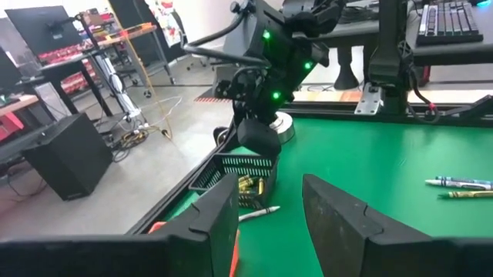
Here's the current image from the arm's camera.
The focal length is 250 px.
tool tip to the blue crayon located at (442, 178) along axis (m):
0.267
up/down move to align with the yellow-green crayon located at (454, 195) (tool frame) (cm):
15.2 down
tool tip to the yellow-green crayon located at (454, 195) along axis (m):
0.233
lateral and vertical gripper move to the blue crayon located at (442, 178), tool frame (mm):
309 right / 142 down
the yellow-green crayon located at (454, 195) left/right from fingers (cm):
30.6 right
